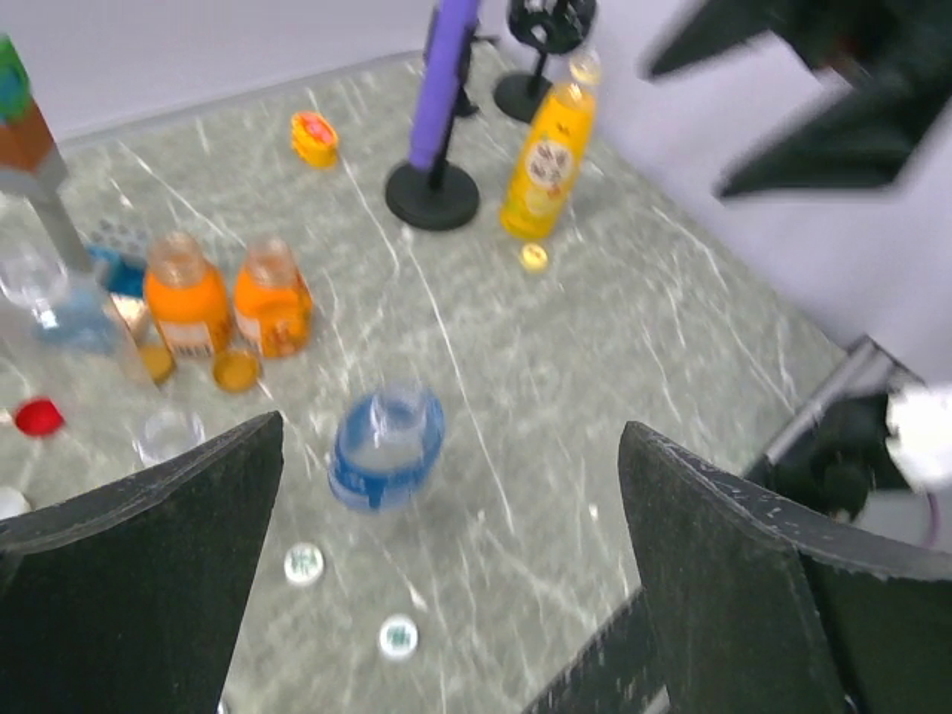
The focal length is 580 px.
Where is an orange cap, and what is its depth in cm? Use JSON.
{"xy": [235, 368], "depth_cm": 52.6}
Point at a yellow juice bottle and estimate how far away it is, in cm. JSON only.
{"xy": [548, 156], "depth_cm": 60.2}
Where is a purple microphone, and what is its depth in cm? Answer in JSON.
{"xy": [446, 75], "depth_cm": 51.9}
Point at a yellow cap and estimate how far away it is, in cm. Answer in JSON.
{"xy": [533, 256], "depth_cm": 67.9}
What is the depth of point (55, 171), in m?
0.41
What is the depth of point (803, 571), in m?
0.07
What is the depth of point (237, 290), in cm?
48.4
